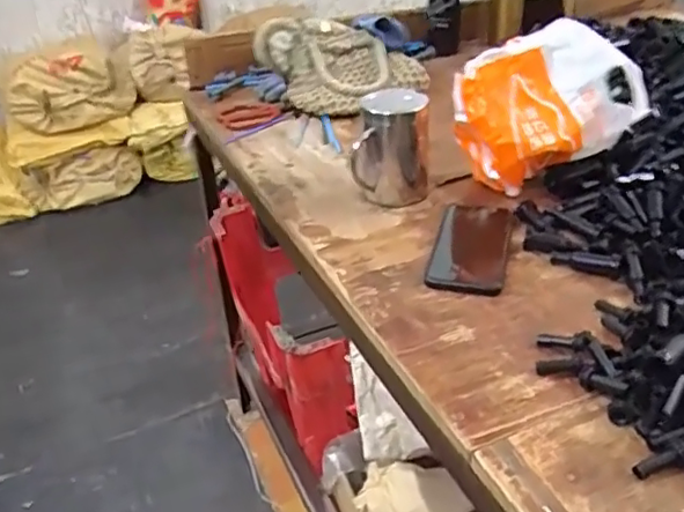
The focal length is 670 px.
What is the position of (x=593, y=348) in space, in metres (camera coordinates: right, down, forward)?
(0.201, 0.074, 0.538)

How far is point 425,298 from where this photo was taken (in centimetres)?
62.6

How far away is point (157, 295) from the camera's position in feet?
6.345

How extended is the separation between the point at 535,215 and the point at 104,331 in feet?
4.538

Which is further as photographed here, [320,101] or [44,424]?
[44,424]

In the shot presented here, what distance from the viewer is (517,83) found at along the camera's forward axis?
72.7 cm

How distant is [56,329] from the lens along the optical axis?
180.6cm

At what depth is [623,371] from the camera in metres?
0.519

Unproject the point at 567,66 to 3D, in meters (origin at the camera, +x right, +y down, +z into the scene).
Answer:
(0.247, -0.207, 0.729)

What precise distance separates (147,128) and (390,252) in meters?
1.736

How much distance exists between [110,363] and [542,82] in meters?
1.341

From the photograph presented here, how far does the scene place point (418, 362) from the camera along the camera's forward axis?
558mm

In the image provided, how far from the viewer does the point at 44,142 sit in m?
2.152

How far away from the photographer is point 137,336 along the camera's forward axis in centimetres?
180.2

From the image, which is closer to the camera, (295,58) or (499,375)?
(499,375)

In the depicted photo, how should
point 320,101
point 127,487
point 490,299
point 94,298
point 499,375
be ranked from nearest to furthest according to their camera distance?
1. point 499,375
2. point 490,299
3. point 320,101
4. point 127,487
5. point 94,298

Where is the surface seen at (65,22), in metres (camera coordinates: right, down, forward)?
(-1.068, -0.903, 2.596)

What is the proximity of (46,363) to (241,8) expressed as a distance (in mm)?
1549

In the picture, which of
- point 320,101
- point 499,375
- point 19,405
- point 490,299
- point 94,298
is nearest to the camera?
point 499,375

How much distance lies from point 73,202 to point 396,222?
1.758 metres

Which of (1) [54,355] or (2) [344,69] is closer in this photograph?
(2) [344,69]

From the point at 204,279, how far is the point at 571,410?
1585 mm

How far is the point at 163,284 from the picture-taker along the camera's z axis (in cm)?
196.3
